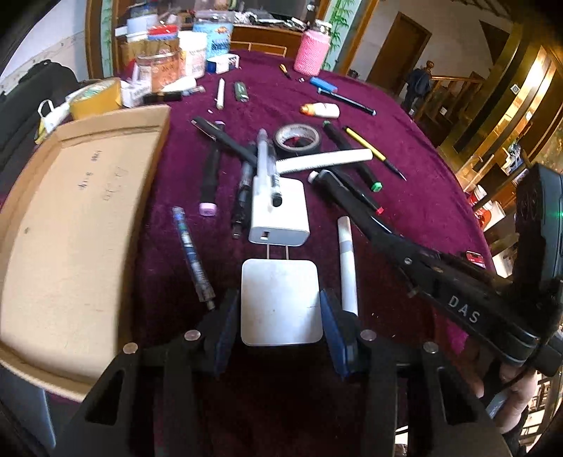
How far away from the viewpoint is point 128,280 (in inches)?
4.74

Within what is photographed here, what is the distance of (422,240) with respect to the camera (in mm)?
242

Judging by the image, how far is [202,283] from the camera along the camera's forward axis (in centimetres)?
15.0

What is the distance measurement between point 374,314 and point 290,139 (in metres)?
0.242

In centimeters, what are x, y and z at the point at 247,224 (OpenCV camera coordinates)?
(-2.8, -1.0, 18.1)

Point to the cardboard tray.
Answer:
(70,225)

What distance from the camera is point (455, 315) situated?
0.076 meters

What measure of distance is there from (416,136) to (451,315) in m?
0.558

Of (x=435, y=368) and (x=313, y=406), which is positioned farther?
(x=313, y=406)

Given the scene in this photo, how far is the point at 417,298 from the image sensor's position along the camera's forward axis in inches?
7.60

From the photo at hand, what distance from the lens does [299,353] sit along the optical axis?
0.144m

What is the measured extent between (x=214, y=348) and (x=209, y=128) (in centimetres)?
23.0

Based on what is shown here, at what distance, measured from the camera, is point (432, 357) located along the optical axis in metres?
0.056

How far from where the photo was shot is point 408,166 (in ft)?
1.108

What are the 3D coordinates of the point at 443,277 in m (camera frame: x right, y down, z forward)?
(0.084, 0.021, 0.086)

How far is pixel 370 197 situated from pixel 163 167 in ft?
0.781

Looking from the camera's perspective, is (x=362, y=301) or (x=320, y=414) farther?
(x=362, y=301)

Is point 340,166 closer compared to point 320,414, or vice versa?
point 320,414
